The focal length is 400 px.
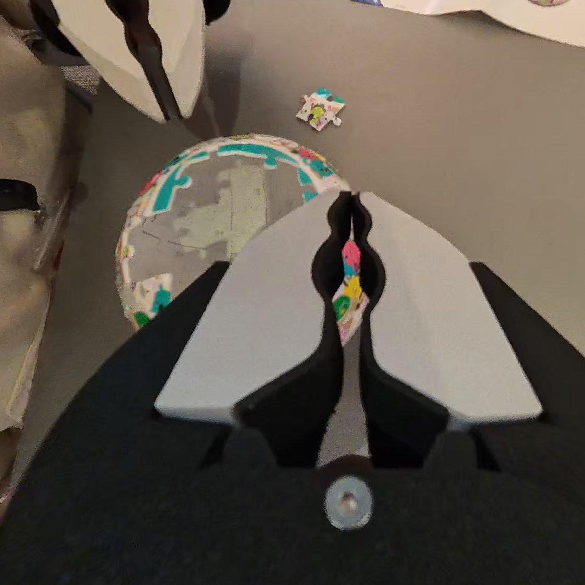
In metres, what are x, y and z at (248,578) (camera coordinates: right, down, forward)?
(-0.004, 0.030, 0.050)

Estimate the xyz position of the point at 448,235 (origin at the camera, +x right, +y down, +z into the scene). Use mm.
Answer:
(105, -38, 248)

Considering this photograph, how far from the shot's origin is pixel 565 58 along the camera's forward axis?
221 millimetres

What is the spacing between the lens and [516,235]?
0.767 feet

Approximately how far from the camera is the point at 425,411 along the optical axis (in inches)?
2.61

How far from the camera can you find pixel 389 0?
0.263 meters

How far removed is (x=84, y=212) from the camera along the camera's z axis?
349 millimetres

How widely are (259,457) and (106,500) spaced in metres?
0.020

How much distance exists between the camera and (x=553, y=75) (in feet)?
0.734

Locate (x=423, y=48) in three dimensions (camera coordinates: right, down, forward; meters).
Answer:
(0.096, -0.179, 0.254)

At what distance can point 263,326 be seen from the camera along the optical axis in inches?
3.20

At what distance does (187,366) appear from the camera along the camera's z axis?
76mm

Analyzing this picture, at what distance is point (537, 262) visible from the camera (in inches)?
9.04

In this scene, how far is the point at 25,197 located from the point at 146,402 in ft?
0.910

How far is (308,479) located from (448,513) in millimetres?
18
